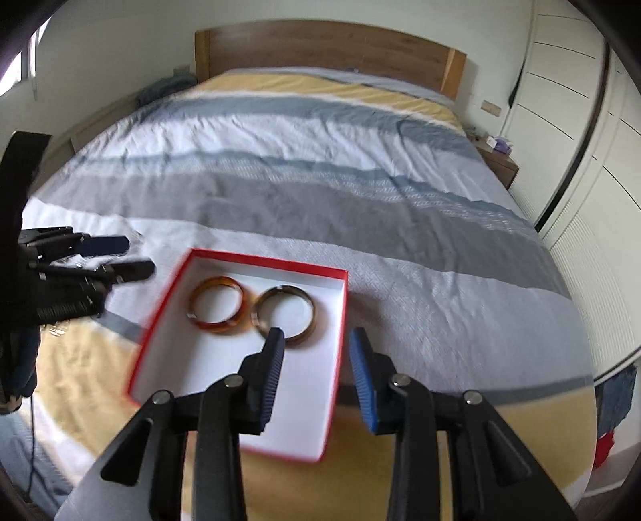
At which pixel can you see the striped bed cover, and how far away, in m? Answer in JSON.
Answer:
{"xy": [321, 180], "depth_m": 0.452}

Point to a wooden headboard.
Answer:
(329, 52)

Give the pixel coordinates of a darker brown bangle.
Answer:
(285, 317)

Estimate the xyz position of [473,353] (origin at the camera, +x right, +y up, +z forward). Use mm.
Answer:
(197, -106, 253)

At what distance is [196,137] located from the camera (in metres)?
0.584

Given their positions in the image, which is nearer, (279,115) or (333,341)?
(333,341)

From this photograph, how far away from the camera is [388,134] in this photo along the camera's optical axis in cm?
68.4

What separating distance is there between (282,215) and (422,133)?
74.2cm

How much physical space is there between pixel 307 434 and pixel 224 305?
0.567ft

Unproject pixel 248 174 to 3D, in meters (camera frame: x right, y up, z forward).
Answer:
(-0.135, 0.189, 0.450)

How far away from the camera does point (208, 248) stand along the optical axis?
1.072ft

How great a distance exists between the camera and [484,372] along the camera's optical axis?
0.776ft

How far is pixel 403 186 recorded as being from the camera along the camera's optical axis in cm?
47.1

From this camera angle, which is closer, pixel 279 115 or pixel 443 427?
pixel 443 427

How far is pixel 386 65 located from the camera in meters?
1.093

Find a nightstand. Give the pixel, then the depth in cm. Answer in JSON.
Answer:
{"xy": [497, 156], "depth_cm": 111.7}

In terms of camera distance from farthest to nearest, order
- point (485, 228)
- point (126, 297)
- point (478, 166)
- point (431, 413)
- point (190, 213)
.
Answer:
point (478, 166), point (485, 228), point (190, 213), point (126, 297), point (431, 413)

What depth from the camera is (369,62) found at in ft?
3.611

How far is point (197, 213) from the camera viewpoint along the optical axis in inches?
14.46

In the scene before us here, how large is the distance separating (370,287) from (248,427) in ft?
0.841

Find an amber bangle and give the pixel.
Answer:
[218,305]

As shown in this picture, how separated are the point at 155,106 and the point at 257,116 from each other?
0.740m
